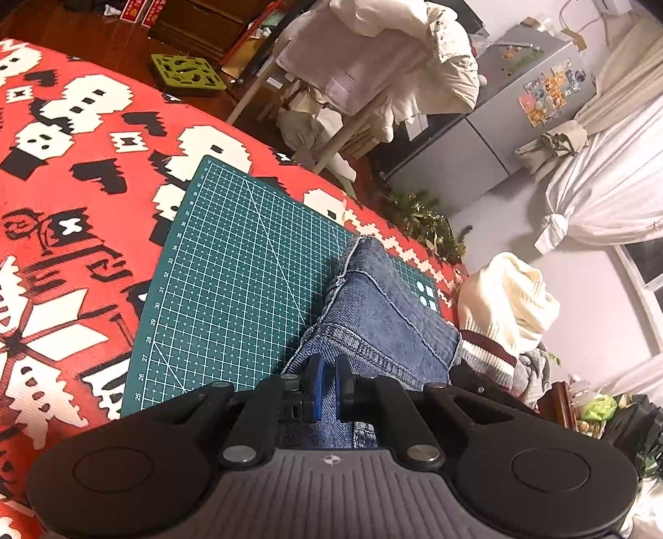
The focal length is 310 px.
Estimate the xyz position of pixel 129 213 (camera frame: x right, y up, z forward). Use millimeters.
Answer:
(-124, 36, 162)

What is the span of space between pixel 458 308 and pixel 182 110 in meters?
0.391

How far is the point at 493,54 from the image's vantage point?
4.361ft

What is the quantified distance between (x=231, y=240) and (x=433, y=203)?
164.1 centimetres

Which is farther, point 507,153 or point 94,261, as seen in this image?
point 507,153

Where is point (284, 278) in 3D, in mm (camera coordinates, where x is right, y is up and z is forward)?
(-34, -6, 221)

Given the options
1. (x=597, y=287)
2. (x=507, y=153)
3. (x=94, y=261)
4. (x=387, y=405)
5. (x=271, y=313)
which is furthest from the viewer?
(x=507, y=153)

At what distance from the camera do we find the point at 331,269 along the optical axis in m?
0.262

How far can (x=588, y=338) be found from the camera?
3.294ft

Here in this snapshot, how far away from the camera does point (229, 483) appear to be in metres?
0.046

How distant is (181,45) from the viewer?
1141 mm

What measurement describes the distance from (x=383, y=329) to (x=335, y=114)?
4.904 feet

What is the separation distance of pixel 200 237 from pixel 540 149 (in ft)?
5.752

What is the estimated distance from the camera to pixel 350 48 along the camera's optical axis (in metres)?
0.685

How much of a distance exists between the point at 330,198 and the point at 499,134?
1527 millimetres

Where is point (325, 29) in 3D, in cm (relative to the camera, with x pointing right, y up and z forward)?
(-1.6, 64.7, 65.3)

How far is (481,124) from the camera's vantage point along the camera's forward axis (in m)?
1.353

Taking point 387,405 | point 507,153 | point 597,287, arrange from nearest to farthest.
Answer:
1. point 387,405
2. point 597,287
3. point 507,153

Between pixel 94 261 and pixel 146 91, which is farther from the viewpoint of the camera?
pixel 146 91

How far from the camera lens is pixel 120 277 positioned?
0.465 ft

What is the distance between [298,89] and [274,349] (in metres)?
1.619

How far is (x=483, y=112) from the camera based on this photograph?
1295 mm

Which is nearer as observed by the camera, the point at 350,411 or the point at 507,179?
the point at 350,411
